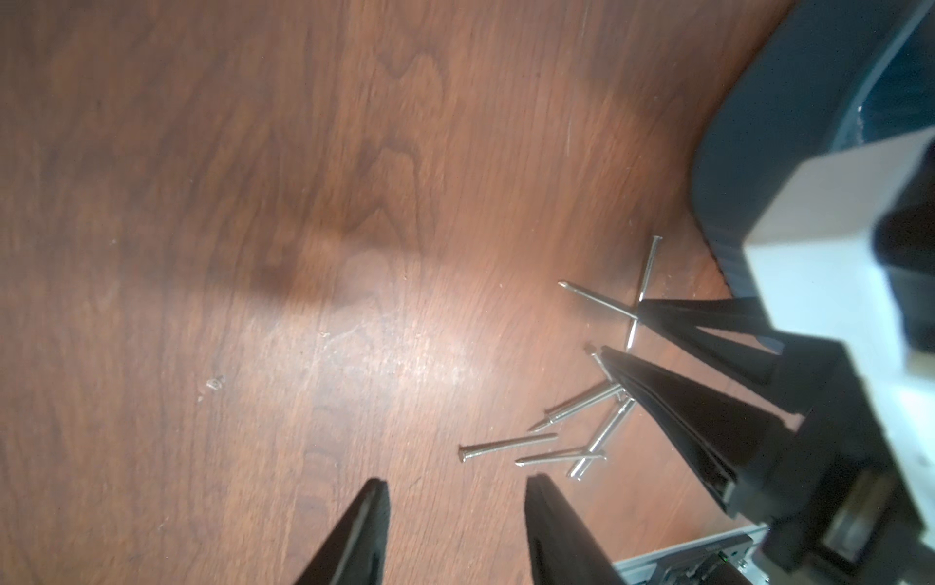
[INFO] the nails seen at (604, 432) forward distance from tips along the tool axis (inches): 4
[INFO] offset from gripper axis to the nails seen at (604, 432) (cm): right by 11 / down by 11
